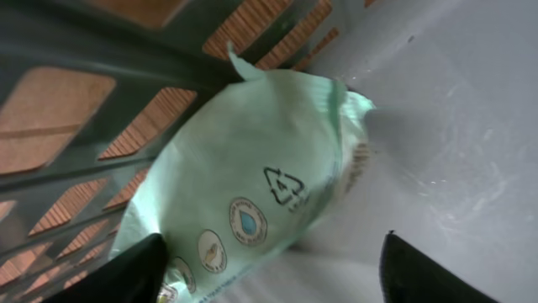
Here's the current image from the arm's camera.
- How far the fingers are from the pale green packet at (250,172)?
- It measures 1.2 inches.
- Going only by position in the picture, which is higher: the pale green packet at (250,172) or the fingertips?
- In the picture, the pale green packet at (250,172) appears higher than the fingertips.
